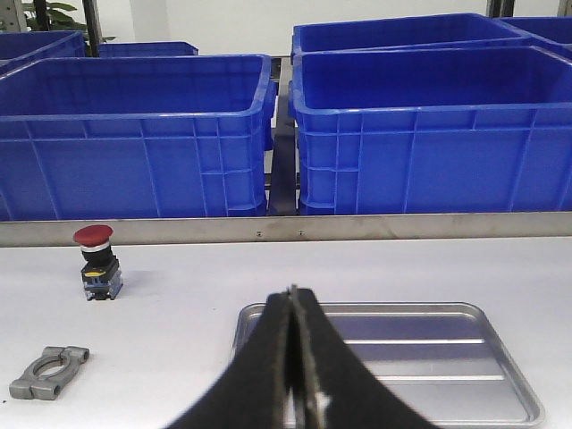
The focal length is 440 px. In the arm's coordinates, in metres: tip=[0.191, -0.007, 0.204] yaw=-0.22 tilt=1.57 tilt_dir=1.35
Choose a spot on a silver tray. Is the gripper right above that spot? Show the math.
Silver tray: at (440, 355)
Where the gripper would land: below the image
Gap right in the image: about 0.118 m
Gap up in the image: about 0.216 m
Image right, in the arm's axes = (cos(yaw), sin(yaw)) = (cos(-0.22), sin(-0.22)) = (0.976, -0.218)
Image up, in the arm's axes = (-sin(yaw), cos(yaw)) = (0.218, 0.976)
Move = gap right * image right + gap up * image up = 0.118 * (0.976, -0.218) + 0.216 * (0.218, 0.976) = (0.162, 0.185) m
Goal = tip + move = (0.191, -0.007) + (0.162, 0.185) = (0.353, 0.178) m
Length of the move = sqrt(0.162^2 + 0.185^2) = 0.246 m
Lined up (within 0.02 m)? 0.246 >= 0.02, so no
